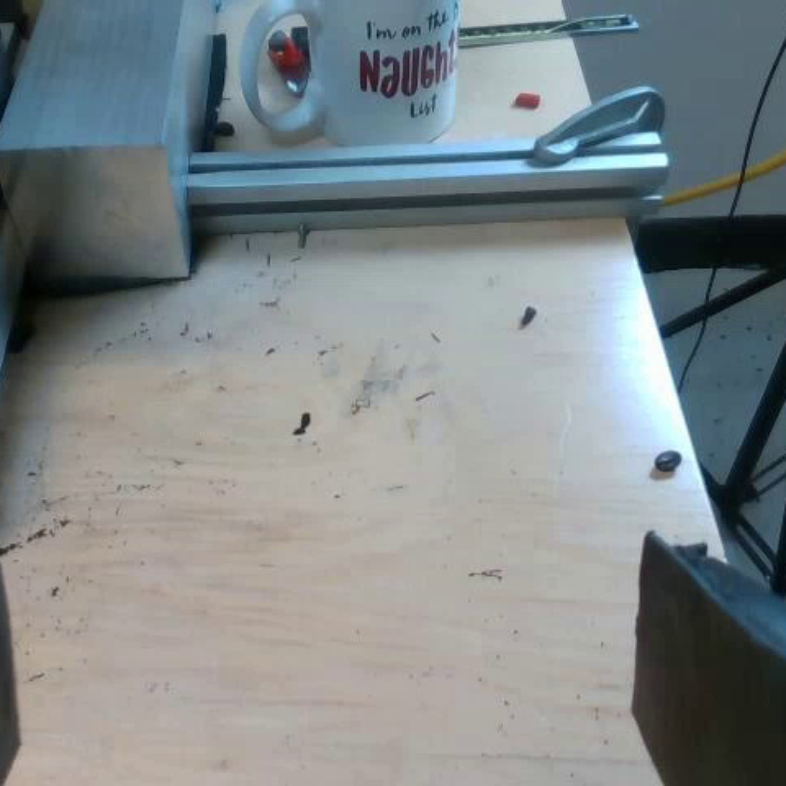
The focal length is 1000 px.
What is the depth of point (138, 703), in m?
0.352
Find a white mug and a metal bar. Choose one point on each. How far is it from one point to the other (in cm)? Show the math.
White mug: pixel (383, 77), depth ≈ 51.8 cm
Metal bar: pixel (780, 274), depth ≈ 97.9 cm
Offset in the image plane ≈ 41.8 cm
Depth offset = 97.9 - 51.8 = 46.1 cm
Distance = √(offset in the image plane² + depth offset²) = √(41.8² + 46.1²) = 62.2 cm
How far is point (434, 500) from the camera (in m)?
0.400
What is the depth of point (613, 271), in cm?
48.1
